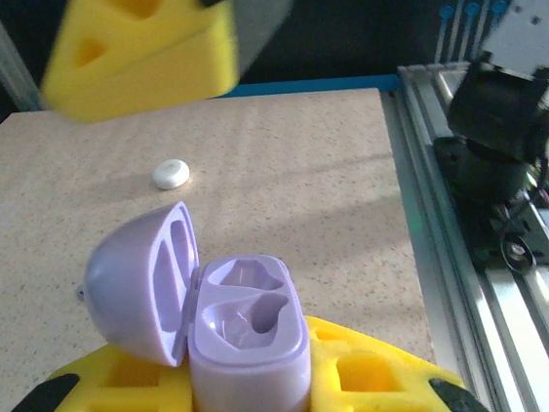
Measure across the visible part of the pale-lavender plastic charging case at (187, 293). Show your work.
Actual span ≈ 4.3 cm
Edges: (120, 228), (307, 411)
Span in the image = √((307 − 120)² + (411 − 228)²) = 262 px
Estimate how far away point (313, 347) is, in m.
0.069
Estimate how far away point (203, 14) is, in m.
0.061
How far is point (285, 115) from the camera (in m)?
0.595
